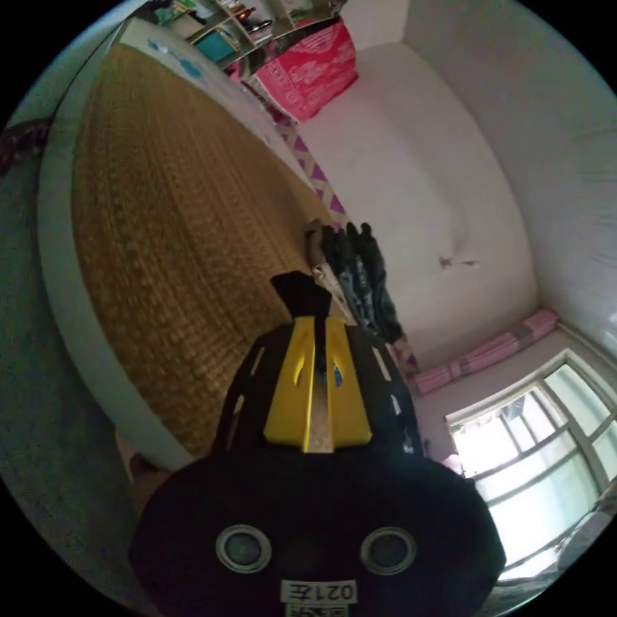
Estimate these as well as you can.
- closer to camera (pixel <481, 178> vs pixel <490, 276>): Pixel <481, 178>
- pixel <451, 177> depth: 6 ft
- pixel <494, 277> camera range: 7 ft
